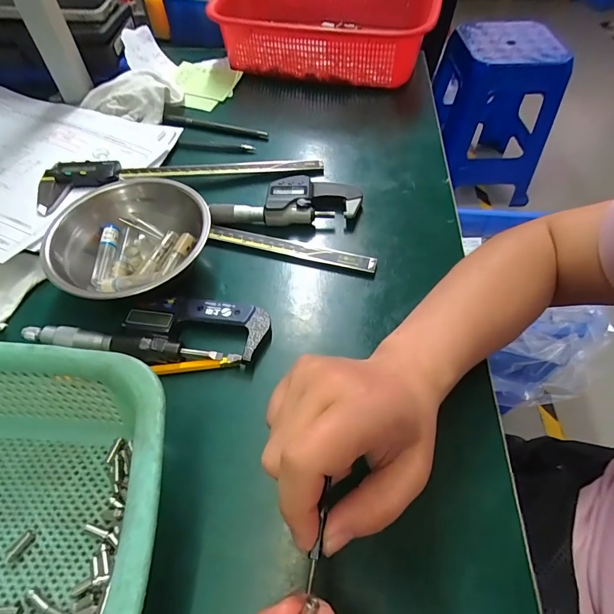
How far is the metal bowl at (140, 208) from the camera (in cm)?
32.4
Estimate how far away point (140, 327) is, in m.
0.30
